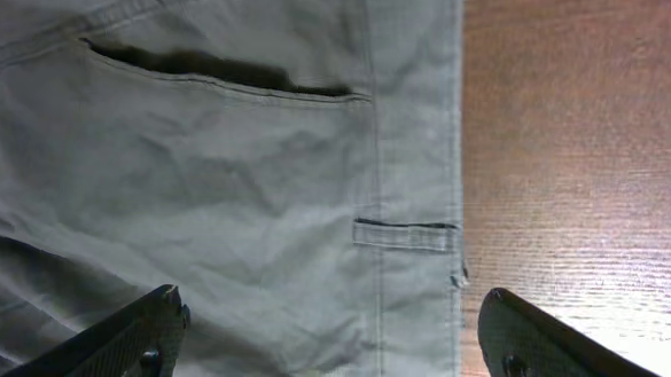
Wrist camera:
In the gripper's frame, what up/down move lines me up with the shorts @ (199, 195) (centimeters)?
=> Move the gripper 4.6 cm down.
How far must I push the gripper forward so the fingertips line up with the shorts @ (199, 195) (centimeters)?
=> 14.4 cm.
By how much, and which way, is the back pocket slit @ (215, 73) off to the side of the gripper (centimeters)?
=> Looks like 7.2 cm to the left.
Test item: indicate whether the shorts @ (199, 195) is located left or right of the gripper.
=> Looks like left.
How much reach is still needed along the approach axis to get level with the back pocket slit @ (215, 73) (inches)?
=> 6.2 in from the fingertips.
